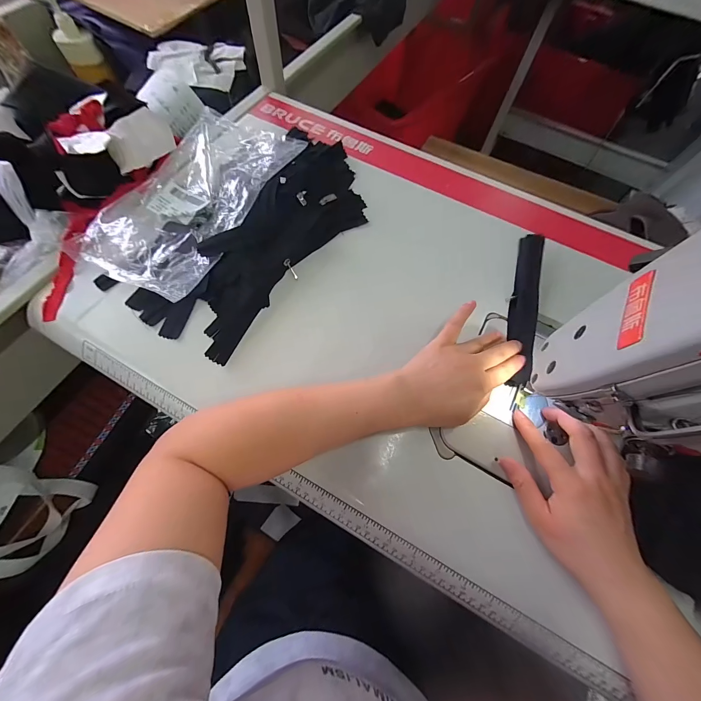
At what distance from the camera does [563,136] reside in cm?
139.9

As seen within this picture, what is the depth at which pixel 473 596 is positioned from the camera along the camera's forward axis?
27.2 cm

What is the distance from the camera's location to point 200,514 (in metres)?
0.22

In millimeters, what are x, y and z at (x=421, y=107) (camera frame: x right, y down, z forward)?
(378, -1283, 1555)

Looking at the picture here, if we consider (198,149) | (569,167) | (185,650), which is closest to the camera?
(185,650)

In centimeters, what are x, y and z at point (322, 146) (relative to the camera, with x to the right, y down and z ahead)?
(-4.3, -31.3, 45.1)

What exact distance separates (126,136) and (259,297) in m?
0.27

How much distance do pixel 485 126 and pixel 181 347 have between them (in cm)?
165.5

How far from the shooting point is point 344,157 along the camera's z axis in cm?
46.5

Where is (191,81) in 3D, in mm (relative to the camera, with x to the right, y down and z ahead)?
(-288, -488, 534)

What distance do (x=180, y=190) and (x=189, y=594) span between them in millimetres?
444

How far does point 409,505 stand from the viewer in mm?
330

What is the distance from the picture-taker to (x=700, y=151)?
1.07m

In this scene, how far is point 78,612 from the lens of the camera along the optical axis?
0.456 feet

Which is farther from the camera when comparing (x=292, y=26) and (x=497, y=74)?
(x=497, y=74)

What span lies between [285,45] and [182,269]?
28.72 inches

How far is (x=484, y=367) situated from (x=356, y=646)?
0.33m

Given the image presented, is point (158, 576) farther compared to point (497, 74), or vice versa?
point (497, 74)

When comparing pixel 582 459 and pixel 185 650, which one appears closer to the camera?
pixel 185 650

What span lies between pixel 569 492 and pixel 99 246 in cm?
57.0

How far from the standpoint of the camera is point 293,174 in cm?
41.2

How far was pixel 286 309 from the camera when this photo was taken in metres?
0.38

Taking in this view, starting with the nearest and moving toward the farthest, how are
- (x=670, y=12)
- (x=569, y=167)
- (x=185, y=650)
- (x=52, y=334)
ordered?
(x=185, y=650)
(x=52, y=334)
(x=670, y=12)
(x=569, y=167)
